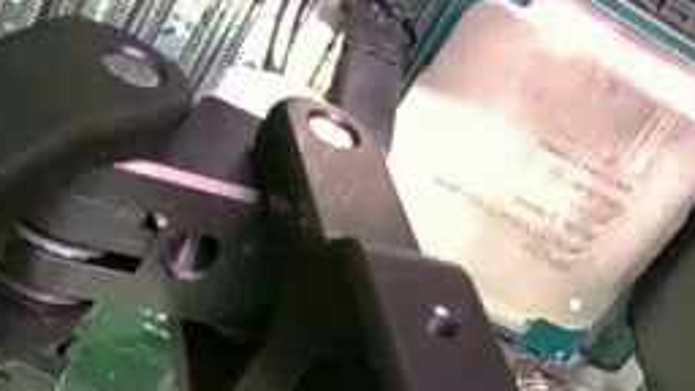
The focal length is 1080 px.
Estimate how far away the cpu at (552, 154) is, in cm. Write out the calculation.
Real span ≈ 4.3 cm
Edge pixels: (419, 70), (674, 231)
Span in pixels = √((674 - 419)² + (231 - 70)²) = 302 px
Depth = focal length · real span / span in pixels = 1080 · 4.3 / 302 = 15.4 cm
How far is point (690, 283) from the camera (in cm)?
14.7
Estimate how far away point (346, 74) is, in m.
0.131
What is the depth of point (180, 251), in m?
0.107
